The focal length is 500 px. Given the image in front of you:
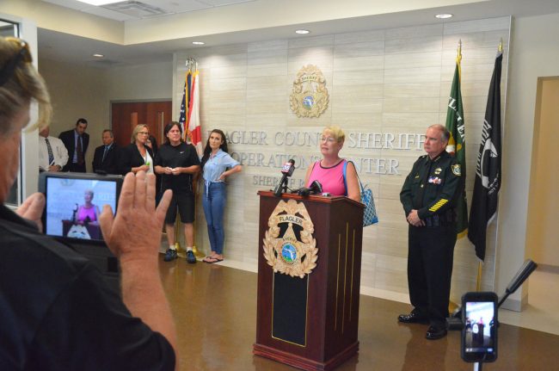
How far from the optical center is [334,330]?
326cm

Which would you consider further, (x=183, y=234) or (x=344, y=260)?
(x=183, y=234)

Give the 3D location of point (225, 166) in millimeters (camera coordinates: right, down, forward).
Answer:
(-648, -228, 6059)

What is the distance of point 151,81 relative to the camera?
8109 mm

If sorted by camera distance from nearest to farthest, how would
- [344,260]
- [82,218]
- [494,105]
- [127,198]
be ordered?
[127,198]
[82,218]
[344,260]
[494,105]

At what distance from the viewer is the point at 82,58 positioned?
7.79 metres

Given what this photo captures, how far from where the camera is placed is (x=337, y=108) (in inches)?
214

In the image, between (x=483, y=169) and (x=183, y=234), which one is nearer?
(x=483, y=169)

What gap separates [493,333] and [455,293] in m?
3.86

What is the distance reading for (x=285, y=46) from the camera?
576cm

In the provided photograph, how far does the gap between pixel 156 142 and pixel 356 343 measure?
4960 millimetres

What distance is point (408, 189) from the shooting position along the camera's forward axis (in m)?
4.24

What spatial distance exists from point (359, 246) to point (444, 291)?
99 centimetres

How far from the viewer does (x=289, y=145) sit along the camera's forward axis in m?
5.78

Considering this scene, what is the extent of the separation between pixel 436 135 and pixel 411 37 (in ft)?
4.72

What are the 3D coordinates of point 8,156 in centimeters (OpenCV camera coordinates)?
(-44, -5, 81)

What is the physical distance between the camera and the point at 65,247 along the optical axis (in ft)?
2.63

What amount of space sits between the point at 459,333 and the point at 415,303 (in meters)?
0.43

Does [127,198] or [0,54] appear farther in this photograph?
[127,198]

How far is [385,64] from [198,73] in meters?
2.53

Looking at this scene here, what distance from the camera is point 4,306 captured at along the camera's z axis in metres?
0.72

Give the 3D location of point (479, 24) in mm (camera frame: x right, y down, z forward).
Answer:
(1835, -1476, 4609)

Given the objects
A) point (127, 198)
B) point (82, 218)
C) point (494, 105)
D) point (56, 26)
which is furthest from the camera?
point (56, 26)
